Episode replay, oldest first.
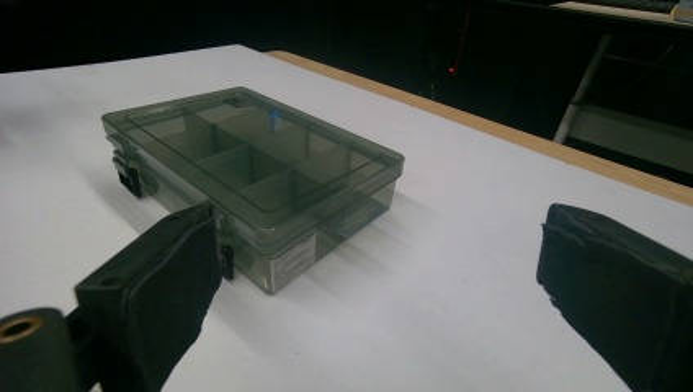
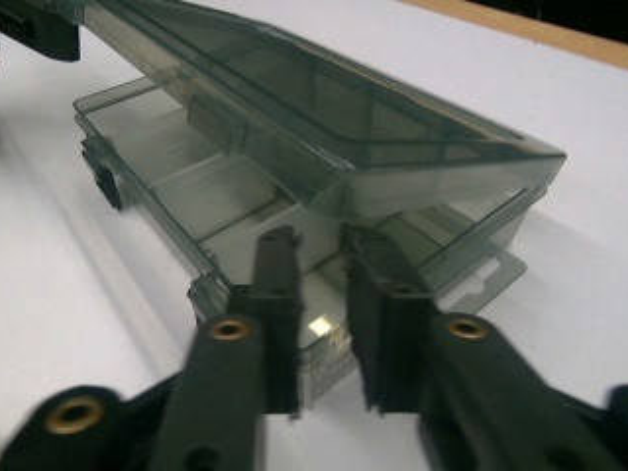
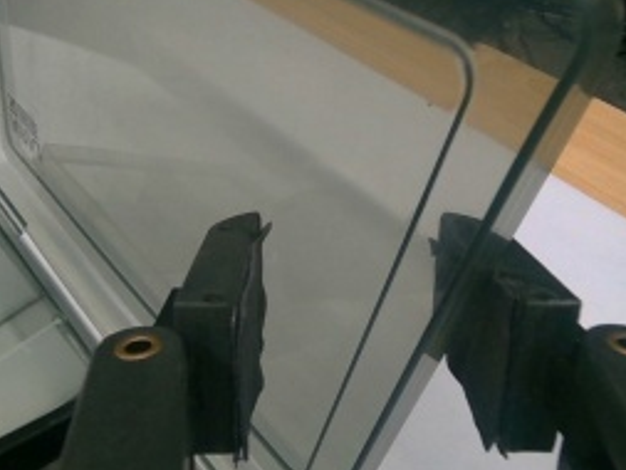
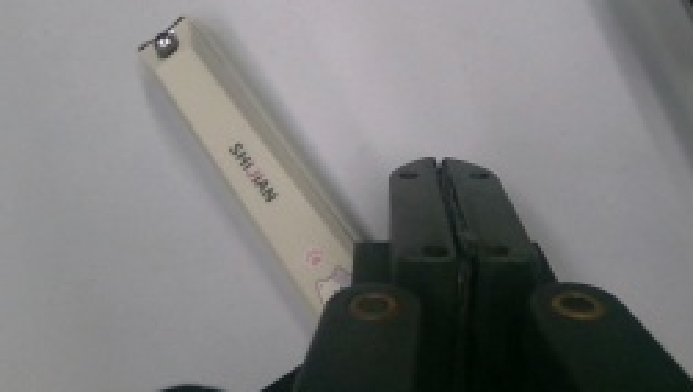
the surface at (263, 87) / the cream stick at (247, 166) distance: 22 millimetres.
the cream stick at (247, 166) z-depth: 105 millimetres.
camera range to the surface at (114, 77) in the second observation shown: 333 millimetres.
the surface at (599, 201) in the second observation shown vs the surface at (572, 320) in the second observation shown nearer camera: The surface at (572, 320) in the second observation shown.
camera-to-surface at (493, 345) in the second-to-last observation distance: 78 millimetres.
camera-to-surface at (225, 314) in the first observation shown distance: 196 millimetres.
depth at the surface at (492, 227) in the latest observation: 80 millimetres.
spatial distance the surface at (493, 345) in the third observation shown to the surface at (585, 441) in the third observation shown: 17 millimetres.
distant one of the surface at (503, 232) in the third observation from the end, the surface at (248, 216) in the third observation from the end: The surface at (248, 216) in the third observation from the end.
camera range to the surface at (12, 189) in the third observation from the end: 234 millimetres.
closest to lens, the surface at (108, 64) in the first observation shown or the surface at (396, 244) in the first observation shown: The surface at (396, 244) in the first observation shown.
